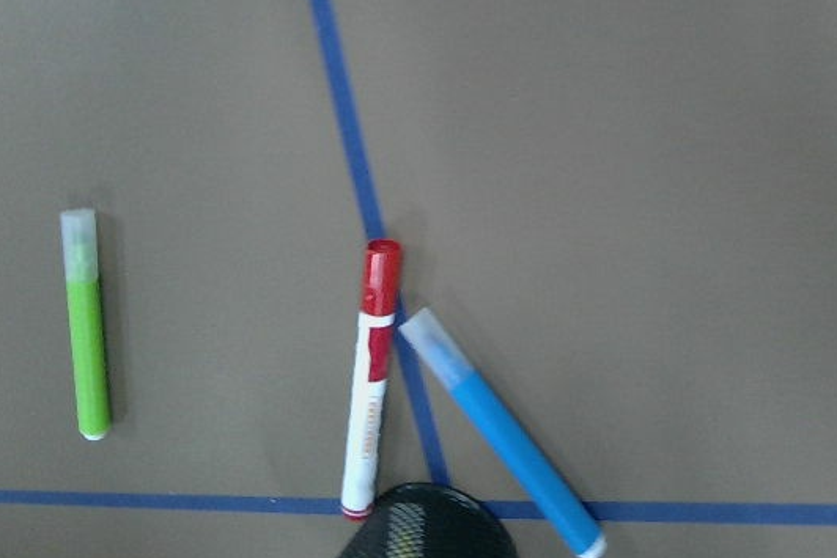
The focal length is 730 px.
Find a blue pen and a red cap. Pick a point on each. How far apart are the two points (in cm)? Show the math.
Blue pen: pixel (425, 332), depth ≈ 31.6 cm
Red cap: pixel (383, 260), depth ≈ 31.0 cm
Offset in the image plane ≈ 3.7 cm
Depth offset = 31.6 - 31.0 = 0.6 cm
Total distance = sqrt(offset in the image plane^2 + depth offset^2) = sqrt(3.7^2 + 0.6^2) = 3.7 cm
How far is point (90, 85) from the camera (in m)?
0.353
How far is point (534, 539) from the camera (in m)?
0.337
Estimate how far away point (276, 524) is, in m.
0.393
